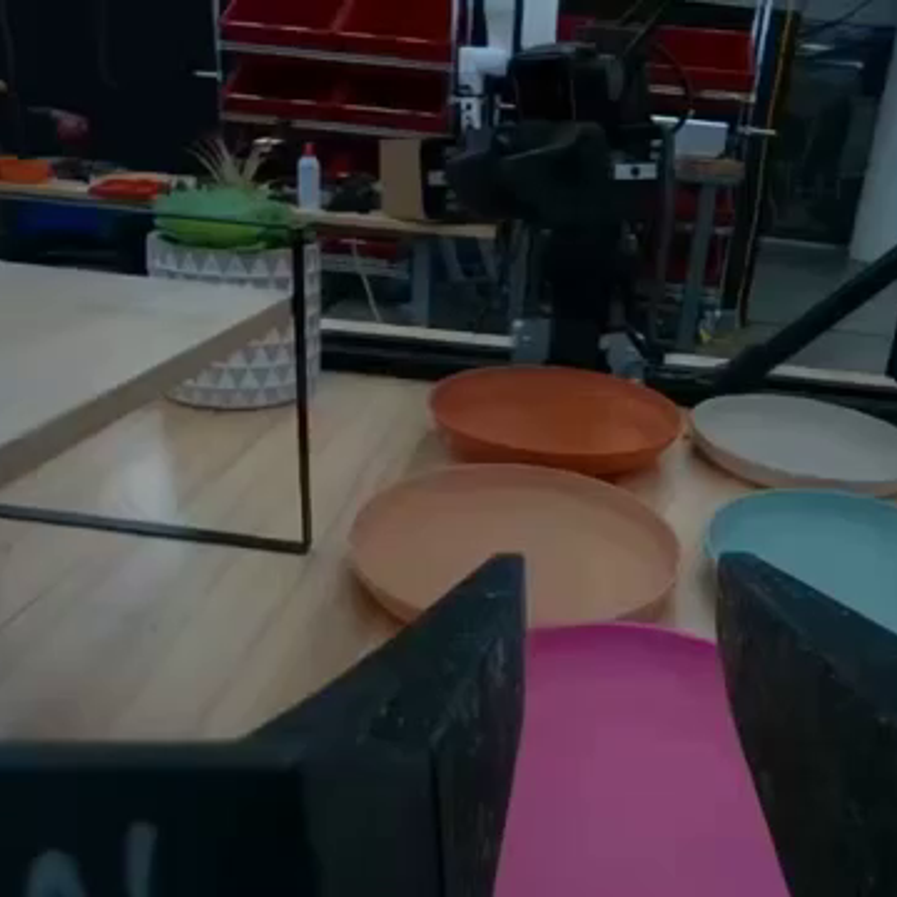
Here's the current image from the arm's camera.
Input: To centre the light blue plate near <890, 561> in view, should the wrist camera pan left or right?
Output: Right
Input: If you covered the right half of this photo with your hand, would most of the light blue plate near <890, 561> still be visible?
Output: No
